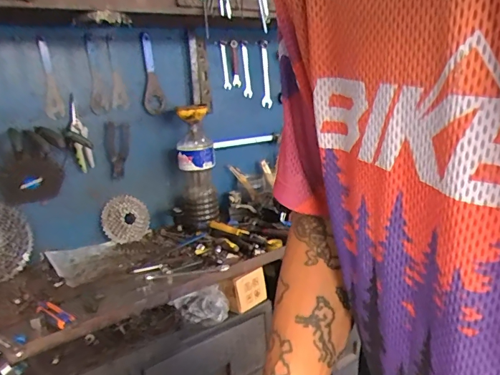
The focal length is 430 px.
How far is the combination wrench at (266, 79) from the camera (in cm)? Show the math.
Edges: (264, 40), (267, 108)
Physical span parallel to the image plane ≈ 23.1 cm
Span in the image = √((267 - 264)² + (108 - 40)²) = 68 px
Distance from the camera = focal length × physical span / span in the image = 430 × 23.1 / 68 = 146.1 cm
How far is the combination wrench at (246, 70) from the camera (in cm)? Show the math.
Edges: (245, 41), (248, 98)
Physical span parallel to the image plane ≈ 18.6 cm
Span in the image = √((248 - 245)² + (98 - 41)²) = 57 px
Distance from the camera = focal length × physical span / span in the image = 430 × 18.6 / 57 = 140.3 cm
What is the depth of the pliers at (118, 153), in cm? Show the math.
Edges: (113, 122), (113, 179)
Physical span parallel to the image plane ≈ 15.6 cm
Span in the image = 179 - 122 = 57 px
Distance from the camera = focal length × physical span / span in the image = 430 × 15.6 / 57 = 117.7 cm
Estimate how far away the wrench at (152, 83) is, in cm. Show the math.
Edges: (147, 33), (150, 114)
Physical span parallel to the image plane ≈ 22.6 cm
Span in the image = √((150 - 147)² + (114 - 33)²) = 81 px
Distance from the camera = focal length × physical span / span in the image = 430 × 22.6 / 81 = 120.0 cm
